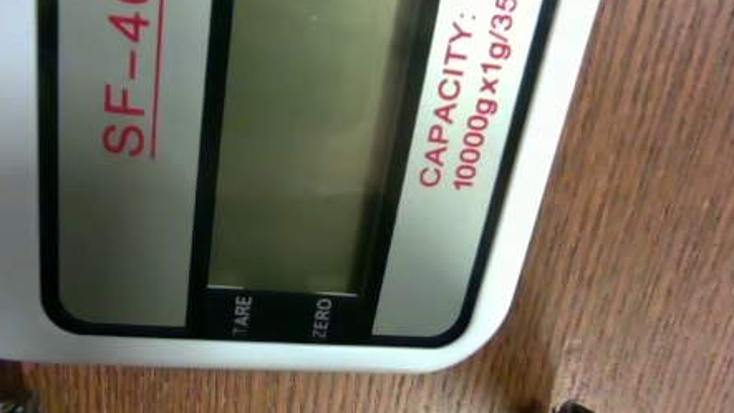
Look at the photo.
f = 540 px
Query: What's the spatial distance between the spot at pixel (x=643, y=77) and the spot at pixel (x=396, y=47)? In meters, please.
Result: 0.044 meters
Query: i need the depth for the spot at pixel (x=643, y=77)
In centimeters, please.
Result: 8.6 centimeters
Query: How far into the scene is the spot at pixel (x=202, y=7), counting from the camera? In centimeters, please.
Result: 5.6 centimeters
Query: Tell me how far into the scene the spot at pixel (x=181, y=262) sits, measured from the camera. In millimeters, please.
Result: 63 millimeters
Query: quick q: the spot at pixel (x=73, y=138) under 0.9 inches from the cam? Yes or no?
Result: no
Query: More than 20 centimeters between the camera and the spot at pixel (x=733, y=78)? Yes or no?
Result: no
